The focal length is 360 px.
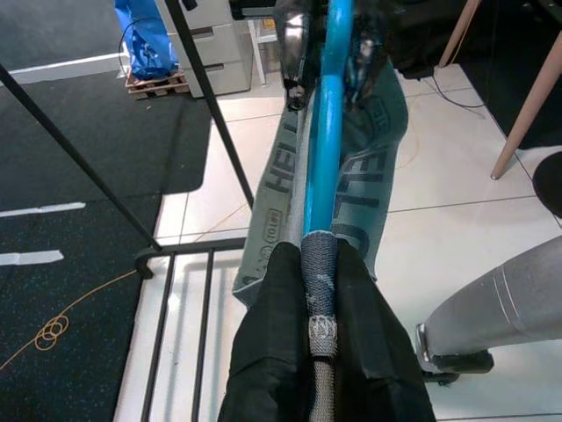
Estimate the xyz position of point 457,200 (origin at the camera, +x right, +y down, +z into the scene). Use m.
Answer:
(0.532, -0.026, 1.066)

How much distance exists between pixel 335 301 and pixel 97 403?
0.985 m

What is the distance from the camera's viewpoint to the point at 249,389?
6.1 centimetres

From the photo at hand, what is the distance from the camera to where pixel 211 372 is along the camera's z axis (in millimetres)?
843

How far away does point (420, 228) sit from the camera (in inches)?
40.69

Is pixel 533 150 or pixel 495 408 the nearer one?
pixel 495 408

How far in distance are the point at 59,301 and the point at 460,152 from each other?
1.318 m

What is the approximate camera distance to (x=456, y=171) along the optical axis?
1132 mm

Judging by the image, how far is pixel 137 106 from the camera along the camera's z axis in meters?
1.535

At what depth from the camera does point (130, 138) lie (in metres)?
1.397

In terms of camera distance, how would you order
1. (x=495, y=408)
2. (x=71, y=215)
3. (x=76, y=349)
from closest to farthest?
(x=495, y=408) → (x=76, y=349) → (x=71, y=215)

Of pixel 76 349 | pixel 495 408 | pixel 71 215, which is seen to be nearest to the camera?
pixel 495 408

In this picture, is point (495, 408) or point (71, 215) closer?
point (495, 408)

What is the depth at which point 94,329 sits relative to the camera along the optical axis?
3.134 feet

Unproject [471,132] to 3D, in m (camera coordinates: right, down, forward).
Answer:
(0.657, -0.265, 1.218)

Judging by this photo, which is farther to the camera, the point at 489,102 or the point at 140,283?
the point at 489,102

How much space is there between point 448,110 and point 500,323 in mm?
1070

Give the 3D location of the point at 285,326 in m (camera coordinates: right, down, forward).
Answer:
(0.001, 0.021, 0.065)

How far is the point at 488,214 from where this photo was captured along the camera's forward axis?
102.3 cm

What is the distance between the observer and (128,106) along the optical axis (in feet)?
5.063

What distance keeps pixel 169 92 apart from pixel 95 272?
0.877 m

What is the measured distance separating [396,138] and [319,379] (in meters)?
0.159

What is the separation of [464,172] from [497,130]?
23.2cm
